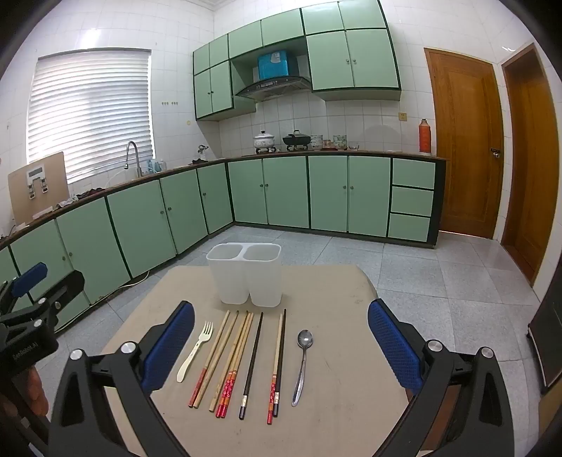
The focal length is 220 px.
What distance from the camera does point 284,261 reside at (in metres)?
1.657

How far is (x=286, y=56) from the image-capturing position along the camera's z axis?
1.668m

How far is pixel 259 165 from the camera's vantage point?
2070 millimetres

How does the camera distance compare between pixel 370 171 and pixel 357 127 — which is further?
pixel 357 127

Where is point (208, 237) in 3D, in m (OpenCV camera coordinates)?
(-0.771, -0.025, 2.186)

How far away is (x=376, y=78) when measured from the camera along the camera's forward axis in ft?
4.269

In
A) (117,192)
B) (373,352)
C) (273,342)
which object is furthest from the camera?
(117,192)

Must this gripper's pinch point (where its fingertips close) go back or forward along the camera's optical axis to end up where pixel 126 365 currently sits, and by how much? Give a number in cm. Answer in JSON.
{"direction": "back", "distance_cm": 7.7}

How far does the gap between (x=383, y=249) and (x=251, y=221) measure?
4.703 feet

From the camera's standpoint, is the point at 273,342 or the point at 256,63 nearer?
the point at 273,342

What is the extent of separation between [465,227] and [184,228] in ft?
9.642

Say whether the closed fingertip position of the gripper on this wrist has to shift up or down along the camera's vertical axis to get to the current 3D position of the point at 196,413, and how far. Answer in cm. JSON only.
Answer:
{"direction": "down", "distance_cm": 22.3}

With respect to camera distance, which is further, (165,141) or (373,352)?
(165,141)

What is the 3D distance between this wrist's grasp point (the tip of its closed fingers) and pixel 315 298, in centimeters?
36.2

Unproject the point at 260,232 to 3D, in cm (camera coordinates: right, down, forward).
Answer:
(-21.6, -7.2, 226.3)

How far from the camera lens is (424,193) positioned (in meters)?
1.443

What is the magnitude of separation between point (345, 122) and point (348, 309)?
2.174 m

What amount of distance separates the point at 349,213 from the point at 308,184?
1.509 feet

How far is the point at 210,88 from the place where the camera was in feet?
6.683

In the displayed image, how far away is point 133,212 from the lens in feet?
4.468

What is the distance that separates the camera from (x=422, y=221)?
153.6cm

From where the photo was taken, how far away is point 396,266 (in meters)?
1.425

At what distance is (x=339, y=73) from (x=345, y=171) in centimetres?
91.2

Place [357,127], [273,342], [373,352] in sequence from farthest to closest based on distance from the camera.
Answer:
[357,127] > [273,342] > [373,352]

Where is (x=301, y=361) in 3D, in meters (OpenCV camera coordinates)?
(0.033, 0.203, 0.320)

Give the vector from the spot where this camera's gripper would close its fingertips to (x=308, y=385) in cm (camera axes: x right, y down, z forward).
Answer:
(4.0, 18.6, 14.3)

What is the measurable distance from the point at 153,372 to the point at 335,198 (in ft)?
6.275
